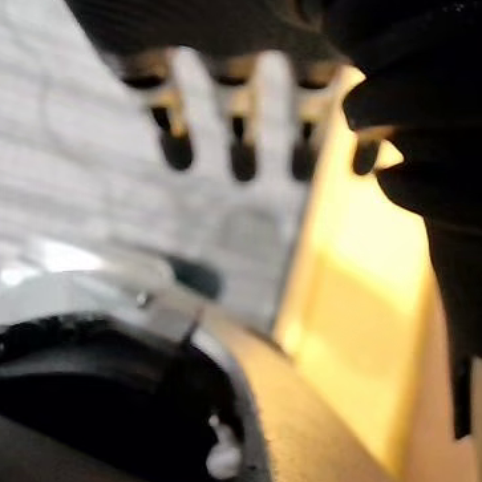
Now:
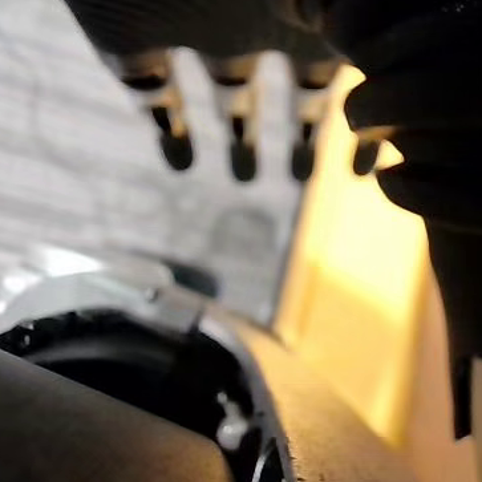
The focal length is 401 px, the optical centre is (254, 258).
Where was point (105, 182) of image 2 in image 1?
[111, 176]
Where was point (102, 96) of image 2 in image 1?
[110, 90]
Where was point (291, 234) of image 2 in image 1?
[296, 232]
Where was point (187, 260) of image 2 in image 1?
[191, 257]
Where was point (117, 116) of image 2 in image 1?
[125, 110]
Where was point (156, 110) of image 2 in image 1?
on the gripper
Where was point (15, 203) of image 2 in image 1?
[20, 195]
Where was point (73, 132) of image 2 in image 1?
[80, 124]
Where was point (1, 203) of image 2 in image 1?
[7, 194]
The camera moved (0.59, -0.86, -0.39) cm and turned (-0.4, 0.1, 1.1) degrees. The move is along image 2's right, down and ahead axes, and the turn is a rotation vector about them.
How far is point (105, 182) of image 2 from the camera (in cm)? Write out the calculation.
In image 1: (111, 176)
Lens distortion: small
Corrected for the turn = (111, 176) rotated by (0.4, -0.1, -1.1) degrees = (108, 176)
Disparity in y = 176 - 182 = -6 px, too small to triangulate
Estimated depth ≈ 57.7 cm
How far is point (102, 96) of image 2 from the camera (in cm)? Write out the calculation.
In image 1: (110, 90)
Lens distortion: small
Corrected for the turn = (110, 90) rotated by (0.4, -0.1, -1.1) degrees = (106, 89)
Disparity in y = 89 - 96 = -7 px, too small to triangulate
Estimated depth ≈ 57.3 cm
